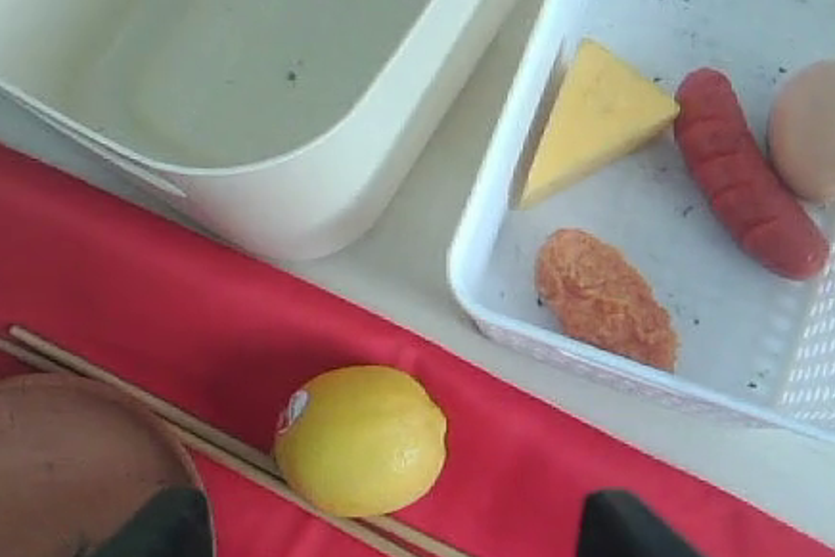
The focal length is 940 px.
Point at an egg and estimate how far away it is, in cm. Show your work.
Pixel: (826, 117)
Endpoints: (826, 62), (826, 201)
Apparent size = 201 - 62 = 139 px
Real size: about 5.5 cm
Depth = focal length * real size / apparent size = 940 * 5.5 / 139 = 37.2 cm
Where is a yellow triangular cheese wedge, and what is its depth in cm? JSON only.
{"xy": [609, 111], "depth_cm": 37.8}
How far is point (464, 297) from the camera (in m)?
0.313
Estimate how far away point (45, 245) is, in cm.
41.4
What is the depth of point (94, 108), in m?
0.434
